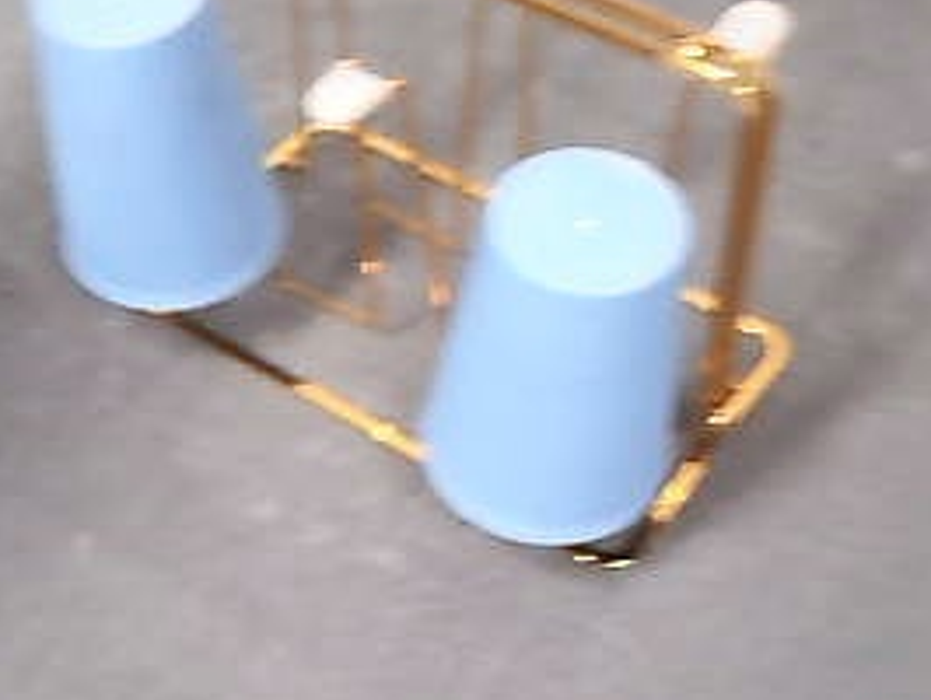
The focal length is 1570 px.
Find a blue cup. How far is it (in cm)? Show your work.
Pixel: (547, 421)
Edges: (543, 544), (570, 149)
Apparent span = √((570 - 543)² + (544 - 149)²) = 396 px
Actual span ≈ 12.7 cm
Depth = focal length · actual span / apparent span = 1570 · 12.7 / 396 = 50.4 cm
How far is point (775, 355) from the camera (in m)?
0.592
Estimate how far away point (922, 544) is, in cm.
54.3
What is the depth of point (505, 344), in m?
0.452
